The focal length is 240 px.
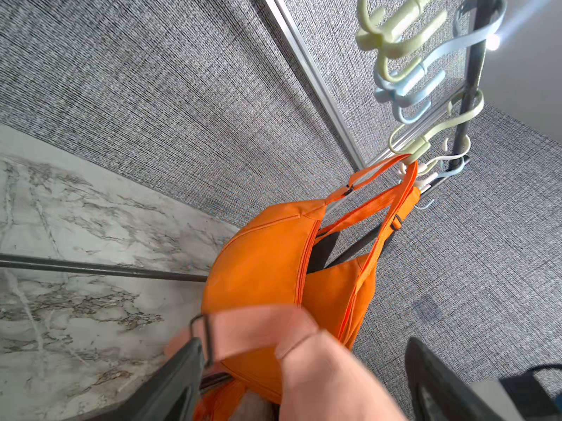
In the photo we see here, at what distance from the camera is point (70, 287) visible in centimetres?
33.3

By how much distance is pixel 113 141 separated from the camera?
0.524m

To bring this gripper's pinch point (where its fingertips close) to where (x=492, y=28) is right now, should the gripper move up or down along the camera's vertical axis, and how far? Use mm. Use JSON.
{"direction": "up", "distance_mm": 208}

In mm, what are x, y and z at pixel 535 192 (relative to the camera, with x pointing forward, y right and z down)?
(634, 748, -51)

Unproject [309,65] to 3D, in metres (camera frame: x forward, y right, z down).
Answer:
(0.542, 0.067, -0.313)

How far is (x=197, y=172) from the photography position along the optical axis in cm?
65.2

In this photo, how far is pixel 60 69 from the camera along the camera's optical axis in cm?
43.0

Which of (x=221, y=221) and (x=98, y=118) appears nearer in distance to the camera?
(x=98, y=118)

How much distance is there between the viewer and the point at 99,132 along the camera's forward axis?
19.81 inches

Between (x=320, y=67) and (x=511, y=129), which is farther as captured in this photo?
(x=511, y=129)

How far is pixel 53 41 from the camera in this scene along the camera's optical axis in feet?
1.341

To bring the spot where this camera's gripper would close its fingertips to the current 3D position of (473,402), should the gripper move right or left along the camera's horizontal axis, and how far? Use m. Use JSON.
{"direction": "right", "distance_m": 0.044}

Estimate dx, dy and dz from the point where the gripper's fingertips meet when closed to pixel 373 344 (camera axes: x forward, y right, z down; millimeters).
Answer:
(648, 295, 359)

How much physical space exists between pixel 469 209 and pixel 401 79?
69.8 centimetres

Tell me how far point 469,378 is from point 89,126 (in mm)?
1062

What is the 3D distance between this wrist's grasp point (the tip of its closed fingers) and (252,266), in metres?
0.205

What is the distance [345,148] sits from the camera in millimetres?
815

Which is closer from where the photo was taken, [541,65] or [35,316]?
[35,316]

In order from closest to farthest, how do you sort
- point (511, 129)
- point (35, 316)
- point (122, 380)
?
1. point (35, 316)
2. point (122, 380)
3. point (511, 129)

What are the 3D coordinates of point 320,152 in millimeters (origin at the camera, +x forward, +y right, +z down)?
(781, 134, -181)

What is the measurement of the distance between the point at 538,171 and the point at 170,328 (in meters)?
1.023

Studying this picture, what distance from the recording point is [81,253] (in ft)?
1.217

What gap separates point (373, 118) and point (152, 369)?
2.694ft

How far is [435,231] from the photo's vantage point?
0.742 metres

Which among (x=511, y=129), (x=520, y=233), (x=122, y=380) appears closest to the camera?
(x=122, y=380)

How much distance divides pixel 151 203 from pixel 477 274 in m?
0.896

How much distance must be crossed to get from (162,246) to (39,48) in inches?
13.71
